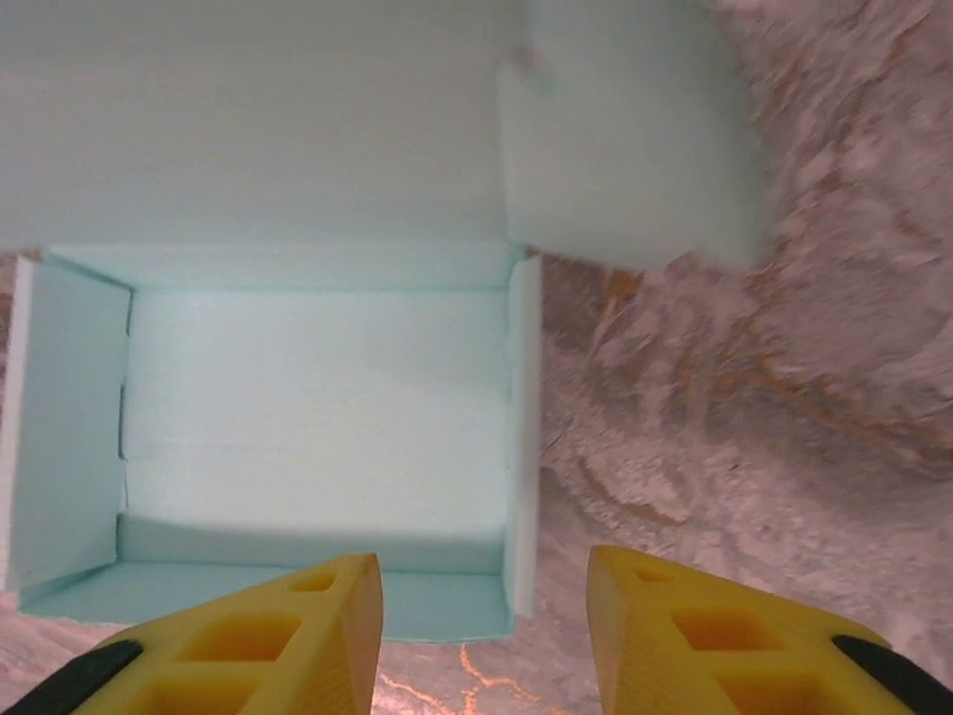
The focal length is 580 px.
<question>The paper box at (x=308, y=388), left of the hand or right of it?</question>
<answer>left</answer>
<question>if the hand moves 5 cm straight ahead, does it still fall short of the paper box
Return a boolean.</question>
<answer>true</answer>
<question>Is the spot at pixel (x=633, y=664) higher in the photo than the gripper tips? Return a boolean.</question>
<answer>false</answer>
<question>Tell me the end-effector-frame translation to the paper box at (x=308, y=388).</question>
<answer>left 6.1 cm, down 2.5 cm and forward 11.2 cm</answer>
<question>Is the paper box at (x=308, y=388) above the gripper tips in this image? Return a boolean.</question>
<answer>true</answer>
